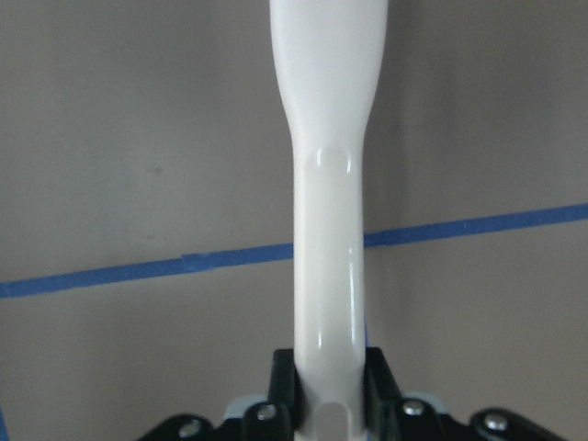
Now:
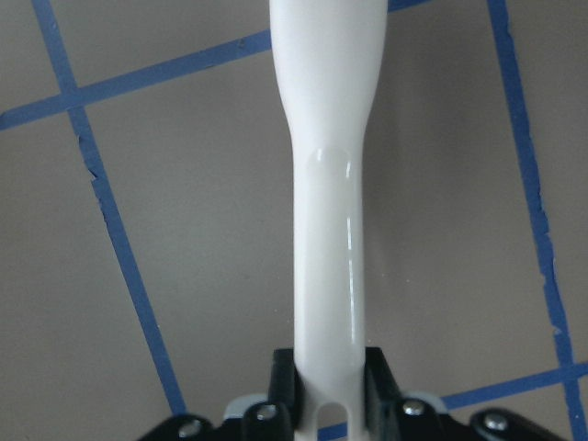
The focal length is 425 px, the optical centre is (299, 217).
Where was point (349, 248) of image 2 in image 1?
moved
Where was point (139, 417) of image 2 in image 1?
out of view
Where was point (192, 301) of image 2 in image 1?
out of view
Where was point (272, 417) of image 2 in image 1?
on the gripper
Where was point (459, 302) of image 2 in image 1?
[241, 152]
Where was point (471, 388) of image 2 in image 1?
[247, 244]
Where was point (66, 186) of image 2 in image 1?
out of view
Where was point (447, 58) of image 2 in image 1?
out of view
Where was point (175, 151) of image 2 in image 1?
out of view
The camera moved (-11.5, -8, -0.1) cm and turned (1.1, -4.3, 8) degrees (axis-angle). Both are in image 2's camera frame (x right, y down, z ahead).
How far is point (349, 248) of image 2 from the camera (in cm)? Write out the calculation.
Match in image 1: it moved, so can't triangulate
Estimated depth ≈ 14.9 cm
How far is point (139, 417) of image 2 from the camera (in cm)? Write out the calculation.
Match in image 1: out of view, so can't triangulate
Estimated depth ≈ 26.7 cm
